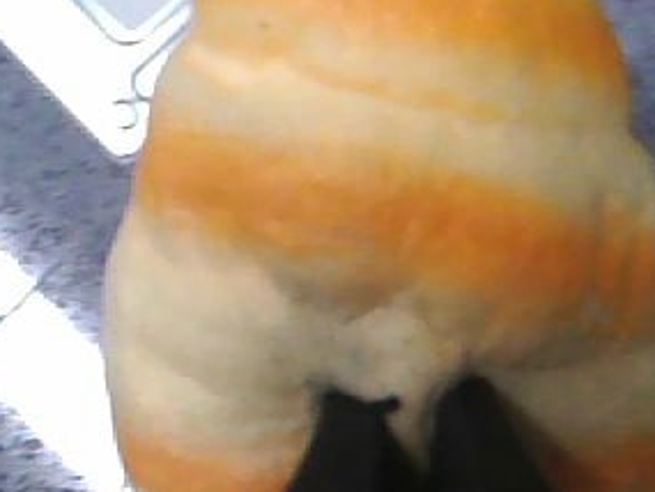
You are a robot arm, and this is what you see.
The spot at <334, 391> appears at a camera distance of 4.5 in.
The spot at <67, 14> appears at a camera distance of 10.3 in.
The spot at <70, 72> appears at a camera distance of 10.2 in.
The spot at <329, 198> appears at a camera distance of 4.4 in.
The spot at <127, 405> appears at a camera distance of 5.0 in.
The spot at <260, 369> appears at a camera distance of 4.7 in.
